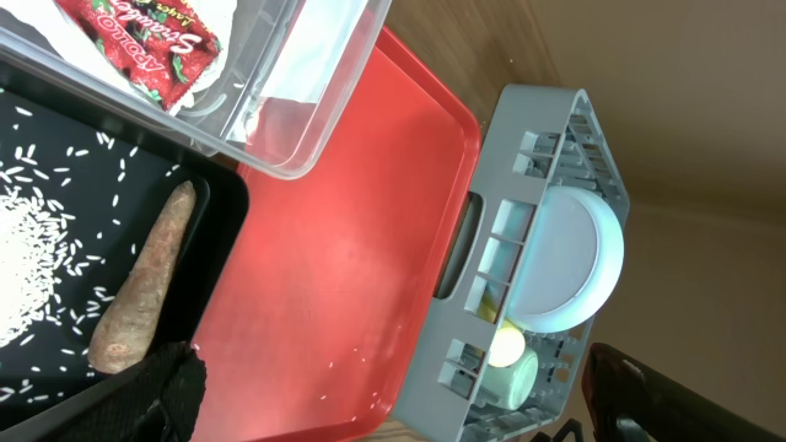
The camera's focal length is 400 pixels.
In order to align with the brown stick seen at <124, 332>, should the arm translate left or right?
left
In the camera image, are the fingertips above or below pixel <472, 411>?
above
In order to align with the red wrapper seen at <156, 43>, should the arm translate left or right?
left
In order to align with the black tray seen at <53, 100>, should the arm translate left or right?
left
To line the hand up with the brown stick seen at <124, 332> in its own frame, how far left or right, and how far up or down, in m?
0.16 m left and 0.09 m down
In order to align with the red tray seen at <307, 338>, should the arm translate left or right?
left
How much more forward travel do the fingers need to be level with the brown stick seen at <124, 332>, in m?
0.11 m
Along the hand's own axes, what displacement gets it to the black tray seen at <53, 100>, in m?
0.18 m left, 0.04 m up and 0.14 m forward
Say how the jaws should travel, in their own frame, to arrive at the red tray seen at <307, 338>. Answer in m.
0.08 m left, 0.20 m down and 0.22 m forward
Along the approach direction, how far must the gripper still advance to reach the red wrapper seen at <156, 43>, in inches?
7 in
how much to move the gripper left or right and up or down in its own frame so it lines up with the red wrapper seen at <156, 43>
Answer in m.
0.13 m left and 0.06 m up
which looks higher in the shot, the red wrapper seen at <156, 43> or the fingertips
the red wrapper seen at <156, 43>
